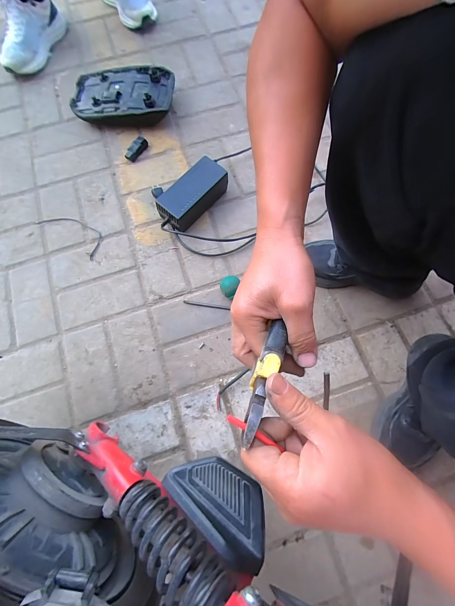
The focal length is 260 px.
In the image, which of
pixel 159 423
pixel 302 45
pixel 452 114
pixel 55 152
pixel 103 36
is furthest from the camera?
pixel 103 36

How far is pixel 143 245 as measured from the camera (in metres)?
0.619

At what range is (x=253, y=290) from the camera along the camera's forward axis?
0.216m

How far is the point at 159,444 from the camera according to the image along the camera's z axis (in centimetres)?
50.3

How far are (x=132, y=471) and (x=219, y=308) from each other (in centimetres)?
33.6

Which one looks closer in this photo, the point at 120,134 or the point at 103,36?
the point at 120,134

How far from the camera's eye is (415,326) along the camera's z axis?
55.7 centimetres

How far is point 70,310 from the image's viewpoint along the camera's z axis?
0.581m

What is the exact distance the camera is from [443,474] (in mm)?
484

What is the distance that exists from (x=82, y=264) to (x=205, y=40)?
0.754 meters

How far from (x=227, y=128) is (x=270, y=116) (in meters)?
0.548

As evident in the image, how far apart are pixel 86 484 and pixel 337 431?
32.3 cm

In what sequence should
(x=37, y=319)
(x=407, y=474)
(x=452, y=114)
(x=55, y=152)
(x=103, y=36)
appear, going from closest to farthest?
(x=407, y=474), (x=452, y=114), (x=37, y=319), (x=55, y=152), (x=103, y=36)

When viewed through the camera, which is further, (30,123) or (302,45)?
(30,123)

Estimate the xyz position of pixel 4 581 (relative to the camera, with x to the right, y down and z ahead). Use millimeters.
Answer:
(-192, 240, 225)

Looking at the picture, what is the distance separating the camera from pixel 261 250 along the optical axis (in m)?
0.226

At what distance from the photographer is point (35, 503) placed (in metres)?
0.280

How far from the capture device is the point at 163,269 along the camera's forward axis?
0.600 metres

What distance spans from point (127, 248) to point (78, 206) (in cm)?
17.6

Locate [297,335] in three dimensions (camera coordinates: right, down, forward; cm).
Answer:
(5.6, 2.6, 21.0)

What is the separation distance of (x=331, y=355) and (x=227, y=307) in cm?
24.1

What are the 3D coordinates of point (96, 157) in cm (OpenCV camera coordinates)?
(-34.5, -38.4, 68.9)

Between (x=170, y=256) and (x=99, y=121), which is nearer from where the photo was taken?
(x=170, y=256)
